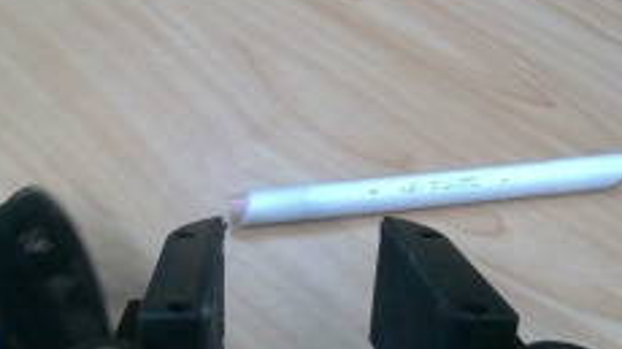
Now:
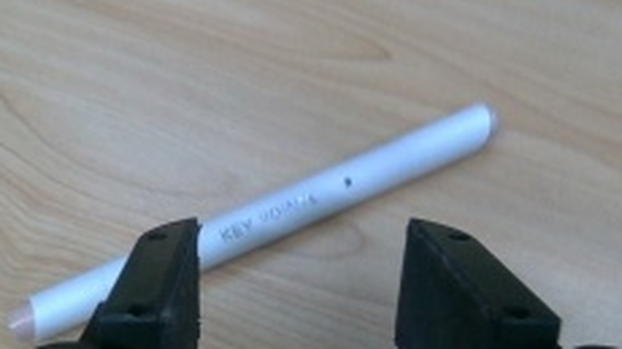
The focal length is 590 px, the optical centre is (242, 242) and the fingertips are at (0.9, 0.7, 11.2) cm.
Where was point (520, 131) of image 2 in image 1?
out of view
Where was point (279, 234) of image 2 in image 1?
[438, 204]
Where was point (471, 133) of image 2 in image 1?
[605, 174]
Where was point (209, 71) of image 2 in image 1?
[408, 79]
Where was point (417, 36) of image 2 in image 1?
[579, 97]
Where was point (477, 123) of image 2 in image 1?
[612, 168]
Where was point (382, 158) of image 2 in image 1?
[528, 173]
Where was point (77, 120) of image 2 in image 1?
[299, 86]
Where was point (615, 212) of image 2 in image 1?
out of view
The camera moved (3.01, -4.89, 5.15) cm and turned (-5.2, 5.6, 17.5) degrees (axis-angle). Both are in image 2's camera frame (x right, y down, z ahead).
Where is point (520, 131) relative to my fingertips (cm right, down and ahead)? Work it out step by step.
Same point in image 1: out of view, so can't triangulate
Depth by eye ~ 17.5 cm
Right of the camera = (x - centre x) * depth / focal length = (520 - 242) * 17.5 / 590 = 8.2 cm
Down from the camera = (y - centre y) * depth / focal length = (131 - 242) * 17.5 / 590 = -3.3 cm
Offset = (right, down, depth) - fingertips = (8.2, -3.3, 17.5) - (0.9, 0.7, 11.2) = (7.3, -4.0, 6.3) cm
Would the fingertips close on that exact spot? no
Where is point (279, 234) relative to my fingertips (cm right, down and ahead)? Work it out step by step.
Same point in image 1: (438, 204)
Lens distortion: small
Corrected for the turn = (438, 204) rotated by (5.2, -5.6, -17.5) degrees = (351, 104)
Parallax in y = 104 - 234 = -130 px
Pixels from centre = 104 - 242 = -138 px
Depth = (focal length * move down - pixels from centre * move ahead) / parallax = (590 * (-4.89) - (-138) * 5.15) / (-130) = (-2885.1 - (-710.7)) / (-130) = -2174.4 / (-130) = 16.7 cm
Right of the camera = (x - centre x) * depth / focal length = (279 - 242) * 16.7 / 590 = 1.0 cm
Down from the camera = (y - centre y) * depth / focal length = (234 - 242) * 16.7 / 590 = -0.2 cm
Offset = (right, down, depth) - fingertips = (1.0, -0.2, 16.7) - (0.9, 0.7, 11.2) = (0.1, -0.9, 5.5) cm
Would the fingertips close on that exact spot? no
